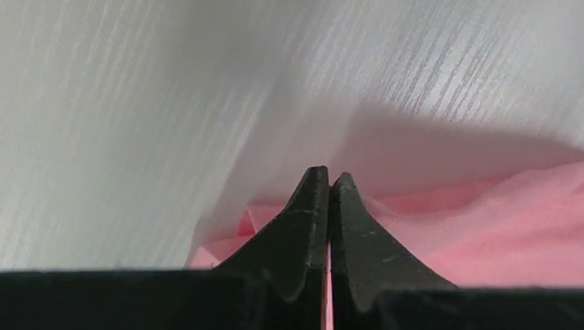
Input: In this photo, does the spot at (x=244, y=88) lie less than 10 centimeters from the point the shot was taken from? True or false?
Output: false
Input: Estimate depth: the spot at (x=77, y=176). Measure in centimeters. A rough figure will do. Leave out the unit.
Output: 19
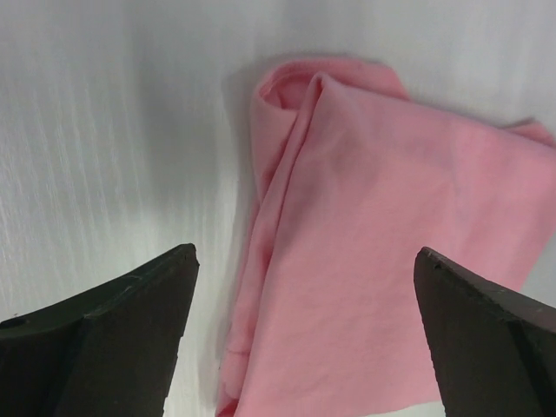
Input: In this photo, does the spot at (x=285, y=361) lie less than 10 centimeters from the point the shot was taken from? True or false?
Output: false
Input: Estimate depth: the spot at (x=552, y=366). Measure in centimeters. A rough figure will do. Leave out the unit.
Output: 6
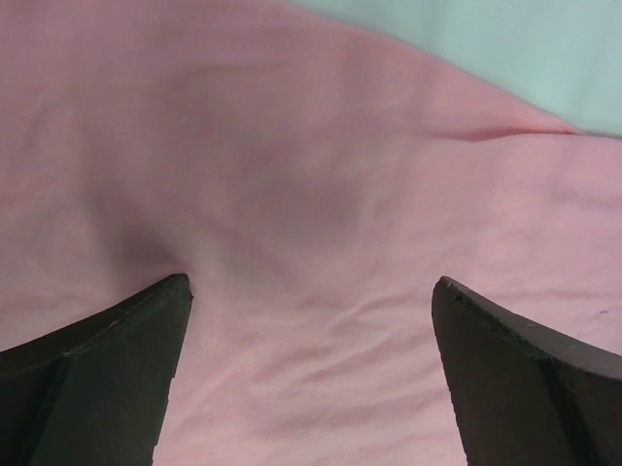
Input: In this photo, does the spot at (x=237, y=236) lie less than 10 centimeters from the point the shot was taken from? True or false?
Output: false
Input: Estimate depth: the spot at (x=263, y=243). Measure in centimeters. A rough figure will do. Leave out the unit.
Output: 16
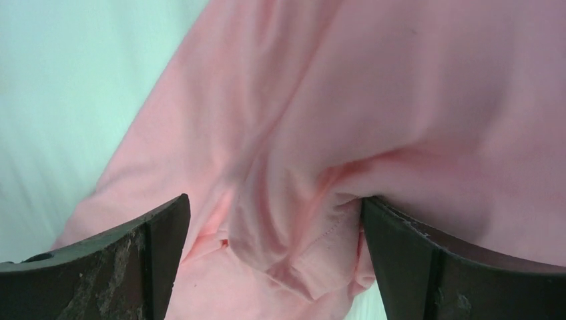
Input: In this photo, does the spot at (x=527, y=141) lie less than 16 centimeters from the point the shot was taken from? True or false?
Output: true
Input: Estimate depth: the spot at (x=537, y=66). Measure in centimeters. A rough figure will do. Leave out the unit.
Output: 10
